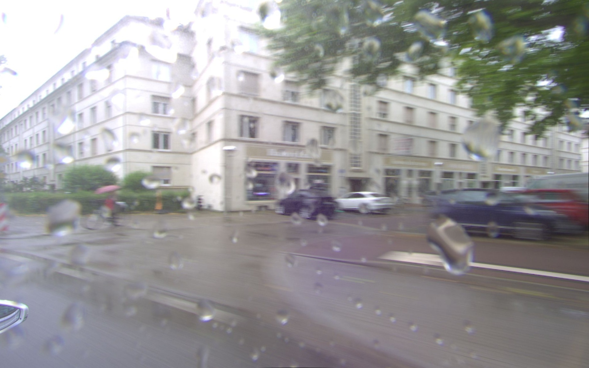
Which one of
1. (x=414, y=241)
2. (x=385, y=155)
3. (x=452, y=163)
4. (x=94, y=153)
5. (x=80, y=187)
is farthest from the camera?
(x=452, y=163)

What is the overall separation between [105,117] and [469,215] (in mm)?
31075

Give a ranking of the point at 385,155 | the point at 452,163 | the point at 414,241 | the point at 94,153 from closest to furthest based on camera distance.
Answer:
the point at 414,241
the point at 385,155
the point at 94,153
the point at 452,163

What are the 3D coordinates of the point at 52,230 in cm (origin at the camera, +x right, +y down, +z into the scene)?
(-969, 156, 1206)

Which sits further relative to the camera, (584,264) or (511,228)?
(511,228)

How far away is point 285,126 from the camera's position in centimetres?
2365

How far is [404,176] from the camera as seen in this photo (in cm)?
2999

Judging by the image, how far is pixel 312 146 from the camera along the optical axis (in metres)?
24.2

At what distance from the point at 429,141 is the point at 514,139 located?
19151 mm

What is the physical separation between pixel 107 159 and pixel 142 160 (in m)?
4.76

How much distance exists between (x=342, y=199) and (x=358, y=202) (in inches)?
67.9

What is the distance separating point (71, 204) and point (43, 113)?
108ft

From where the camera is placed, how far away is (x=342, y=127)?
1019 inches

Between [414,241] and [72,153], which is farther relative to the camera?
[72,153]

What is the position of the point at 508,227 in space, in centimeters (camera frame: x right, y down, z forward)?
(608, 103, 855)

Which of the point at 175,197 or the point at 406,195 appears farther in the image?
the point at 406,195

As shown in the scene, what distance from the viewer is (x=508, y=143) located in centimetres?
4135

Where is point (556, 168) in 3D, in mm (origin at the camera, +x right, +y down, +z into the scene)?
(43685, -3425, 50193)

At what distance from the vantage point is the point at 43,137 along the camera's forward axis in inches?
1658

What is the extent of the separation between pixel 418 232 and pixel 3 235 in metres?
17.4

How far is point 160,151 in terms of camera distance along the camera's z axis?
2663 cm

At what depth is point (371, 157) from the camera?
90.6 feet

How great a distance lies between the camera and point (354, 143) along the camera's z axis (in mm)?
27507
